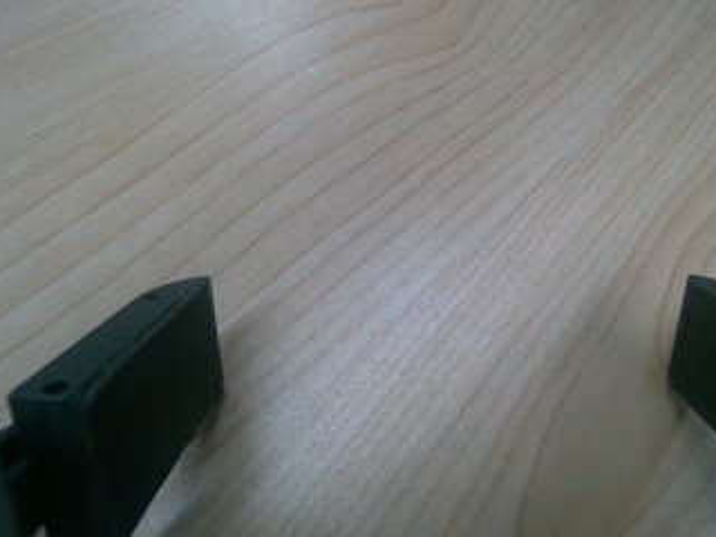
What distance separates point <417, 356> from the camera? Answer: 0.099 m.
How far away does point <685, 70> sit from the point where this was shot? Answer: The depth is 0.132 m.
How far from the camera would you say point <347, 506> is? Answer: Maybe 0.088 m.
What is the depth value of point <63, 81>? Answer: 0.141 m, roughly.
